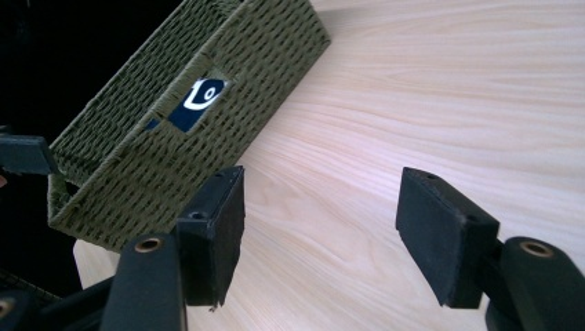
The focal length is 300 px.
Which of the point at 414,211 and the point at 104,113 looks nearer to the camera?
the point at 414,211

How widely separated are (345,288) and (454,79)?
210mm

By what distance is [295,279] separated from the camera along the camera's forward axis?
252 millimetres

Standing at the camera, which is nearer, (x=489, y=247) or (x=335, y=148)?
(x=489, y=247)

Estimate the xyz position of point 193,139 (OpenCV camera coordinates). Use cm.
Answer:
(-11.1, -2.9, 33.9)

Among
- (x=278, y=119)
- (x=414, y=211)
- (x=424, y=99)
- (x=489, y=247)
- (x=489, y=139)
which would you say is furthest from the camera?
(x=278, y=119)

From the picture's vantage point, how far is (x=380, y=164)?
268 mm

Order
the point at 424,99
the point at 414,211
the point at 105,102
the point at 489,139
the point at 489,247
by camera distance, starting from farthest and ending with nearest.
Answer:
the point at 105,102 > the point at 424,99 > the point at 489,139 > the point at 414,211 > the point at 489,247

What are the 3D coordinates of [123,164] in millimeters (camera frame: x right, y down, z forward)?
(-171, 0, 303)

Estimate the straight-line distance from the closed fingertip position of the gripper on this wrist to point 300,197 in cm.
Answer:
18.7

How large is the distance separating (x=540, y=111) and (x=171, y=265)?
0.878 feet

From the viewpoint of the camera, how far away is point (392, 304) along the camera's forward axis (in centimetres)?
20.3

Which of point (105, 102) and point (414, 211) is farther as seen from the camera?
point (105, 102)

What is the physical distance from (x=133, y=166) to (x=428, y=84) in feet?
1.004

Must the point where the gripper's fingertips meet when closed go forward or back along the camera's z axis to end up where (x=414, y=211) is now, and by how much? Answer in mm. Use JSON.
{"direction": "back", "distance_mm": 21}

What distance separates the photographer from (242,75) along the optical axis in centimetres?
35.2

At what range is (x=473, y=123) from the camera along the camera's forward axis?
0.242 metres

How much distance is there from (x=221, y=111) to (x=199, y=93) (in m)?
0.101

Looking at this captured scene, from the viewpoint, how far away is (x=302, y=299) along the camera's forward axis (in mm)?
239

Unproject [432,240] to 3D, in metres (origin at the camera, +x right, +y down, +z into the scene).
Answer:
(0.038, 0.020, 0.081)

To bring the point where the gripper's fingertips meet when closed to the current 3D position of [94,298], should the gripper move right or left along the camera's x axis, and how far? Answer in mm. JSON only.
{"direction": "left", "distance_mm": 51}

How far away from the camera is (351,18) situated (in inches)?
16.79

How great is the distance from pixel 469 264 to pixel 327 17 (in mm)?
468

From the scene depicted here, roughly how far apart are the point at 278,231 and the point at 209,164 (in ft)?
0.417

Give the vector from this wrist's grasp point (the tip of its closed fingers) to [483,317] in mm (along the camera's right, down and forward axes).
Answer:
(103, 83, 62)

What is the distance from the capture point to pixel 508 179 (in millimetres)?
206

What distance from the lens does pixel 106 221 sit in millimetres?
309
